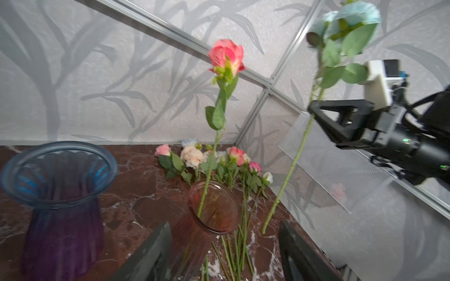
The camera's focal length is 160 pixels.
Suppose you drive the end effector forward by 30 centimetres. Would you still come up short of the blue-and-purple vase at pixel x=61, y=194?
No

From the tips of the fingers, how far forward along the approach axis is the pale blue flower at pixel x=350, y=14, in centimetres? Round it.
About 25 centimetres

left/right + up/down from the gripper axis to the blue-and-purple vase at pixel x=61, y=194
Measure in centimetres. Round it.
Left 24 centimetres, then down 8 centimetres

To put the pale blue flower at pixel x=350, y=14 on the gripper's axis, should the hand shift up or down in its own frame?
Up

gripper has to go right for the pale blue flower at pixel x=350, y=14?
Yes

